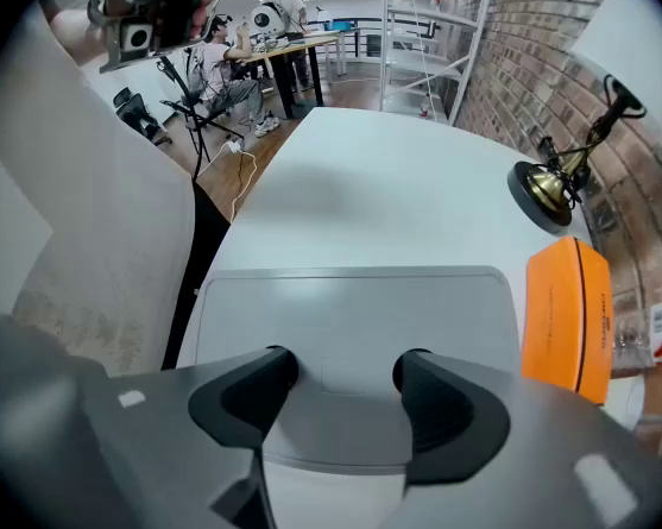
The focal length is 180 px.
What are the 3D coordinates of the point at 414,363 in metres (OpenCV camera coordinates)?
(0.035, 0.043, 0.066)

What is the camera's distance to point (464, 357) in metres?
0.103

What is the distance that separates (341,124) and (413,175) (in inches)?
6.95

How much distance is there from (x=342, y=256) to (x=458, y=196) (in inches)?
6.63

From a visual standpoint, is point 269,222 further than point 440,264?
Yes

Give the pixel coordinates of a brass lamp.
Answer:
[558,184]

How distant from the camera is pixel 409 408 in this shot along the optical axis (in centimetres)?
6.7

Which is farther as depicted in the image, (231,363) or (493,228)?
(493,228)

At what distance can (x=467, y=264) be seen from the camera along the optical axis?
0.150m

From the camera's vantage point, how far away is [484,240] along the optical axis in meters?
0.159

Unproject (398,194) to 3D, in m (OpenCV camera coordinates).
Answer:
(0.079, -0.083, 0.194)

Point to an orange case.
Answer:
(568,316)

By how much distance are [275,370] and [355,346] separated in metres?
0.056

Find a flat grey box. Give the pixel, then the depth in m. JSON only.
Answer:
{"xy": [351, 312], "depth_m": 0.122}

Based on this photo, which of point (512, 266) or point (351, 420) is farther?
point (512, 266)

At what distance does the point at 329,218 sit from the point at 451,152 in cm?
23.5

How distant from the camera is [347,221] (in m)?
0.184

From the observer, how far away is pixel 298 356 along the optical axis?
0.110m

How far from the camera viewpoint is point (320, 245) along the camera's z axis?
17.6cm

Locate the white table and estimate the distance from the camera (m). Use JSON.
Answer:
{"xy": [373, 191], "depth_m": 0.198}

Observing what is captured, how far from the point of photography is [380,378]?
0.103 metres
